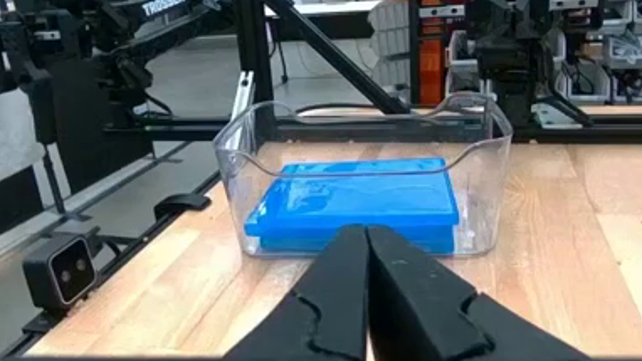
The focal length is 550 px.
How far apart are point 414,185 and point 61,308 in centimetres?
30.4

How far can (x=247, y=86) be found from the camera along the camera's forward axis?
0.761 m

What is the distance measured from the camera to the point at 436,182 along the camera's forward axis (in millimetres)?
482

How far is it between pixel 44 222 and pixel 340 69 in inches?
93.83

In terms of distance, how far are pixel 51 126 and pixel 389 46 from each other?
7.218ft

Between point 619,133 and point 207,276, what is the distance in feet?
1.734

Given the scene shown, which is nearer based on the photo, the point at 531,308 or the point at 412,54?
the point at 531,308

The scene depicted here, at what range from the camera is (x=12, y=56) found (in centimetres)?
69.0

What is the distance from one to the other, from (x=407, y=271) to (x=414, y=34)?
2621 millimetres

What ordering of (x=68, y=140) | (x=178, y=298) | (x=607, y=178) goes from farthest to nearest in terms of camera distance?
(x=68, y=140), (x=607, y=178), (x=178, y=298)

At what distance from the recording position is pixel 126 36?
83.5cm

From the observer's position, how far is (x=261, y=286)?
44.7 centimetres

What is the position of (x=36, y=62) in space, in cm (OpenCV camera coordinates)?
(-37.8, -15.6, 70.6)

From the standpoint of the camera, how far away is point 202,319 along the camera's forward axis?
16.19 inches

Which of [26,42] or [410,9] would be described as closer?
[26,42]

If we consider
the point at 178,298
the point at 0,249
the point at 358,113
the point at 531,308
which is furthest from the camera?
the point at 0,249

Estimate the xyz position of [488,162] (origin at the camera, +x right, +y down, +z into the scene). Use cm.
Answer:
(14.2, -1.6, 46.4)

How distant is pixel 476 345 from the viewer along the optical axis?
62mm

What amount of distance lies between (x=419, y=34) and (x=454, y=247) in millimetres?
2278

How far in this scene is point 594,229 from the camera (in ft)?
1.607

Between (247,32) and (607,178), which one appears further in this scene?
(247,32)

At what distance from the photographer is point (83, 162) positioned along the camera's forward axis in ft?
9.462

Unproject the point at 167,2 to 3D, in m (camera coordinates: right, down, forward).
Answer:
(-0.259, -0.301, 0.898)
